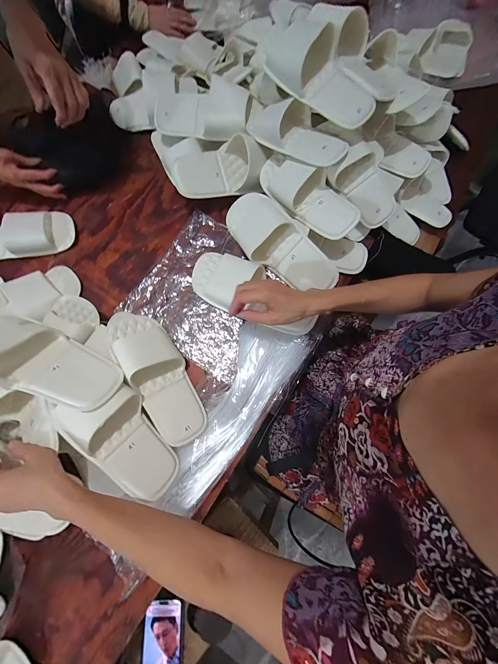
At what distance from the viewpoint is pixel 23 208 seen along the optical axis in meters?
0.591

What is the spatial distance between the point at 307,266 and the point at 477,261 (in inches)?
31.09

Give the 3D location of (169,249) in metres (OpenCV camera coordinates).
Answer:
(-0.176, -0.186, 0.556)

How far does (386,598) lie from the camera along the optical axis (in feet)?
0.576

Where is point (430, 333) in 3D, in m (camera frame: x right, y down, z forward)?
(0.201, 0.001, 0.276)

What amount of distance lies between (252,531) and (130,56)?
125.7 cm

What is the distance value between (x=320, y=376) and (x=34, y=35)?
780mm

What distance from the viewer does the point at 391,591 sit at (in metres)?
0.178

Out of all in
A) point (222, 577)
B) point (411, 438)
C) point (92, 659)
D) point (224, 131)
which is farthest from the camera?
point (224, 131)

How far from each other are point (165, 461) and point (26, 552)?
0.251m

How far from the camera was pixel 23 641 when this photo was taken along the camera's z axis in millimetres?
391

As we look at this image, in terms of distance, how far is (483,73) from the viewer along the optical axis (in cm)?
71.3

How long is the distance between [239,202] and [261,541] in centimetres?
74.7

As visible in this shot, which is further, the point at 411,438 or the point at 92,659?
the point at 92,659

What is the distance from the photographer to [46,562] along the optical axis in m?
0.415

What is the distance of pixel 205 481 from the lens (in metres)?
0.428

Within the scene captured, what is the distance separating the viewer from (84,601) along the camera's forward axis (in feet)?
1.340

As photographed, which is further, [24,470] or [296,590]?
[24,470]

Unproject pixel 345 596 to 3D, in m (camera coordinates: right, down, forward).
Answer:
(0.077, 0.209, 0.205)

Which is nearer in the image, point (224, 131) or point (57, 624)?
point (57, 624)

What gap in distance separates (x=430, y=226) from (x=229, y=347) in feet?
1.857

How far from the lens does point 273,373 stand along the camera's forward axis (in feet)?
1.562

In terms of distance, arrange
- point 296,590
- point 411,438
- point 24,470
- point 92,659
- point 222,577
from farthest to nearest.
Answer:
point 92,659, point 24,470, point 222,577, point 296,590, point 411,438
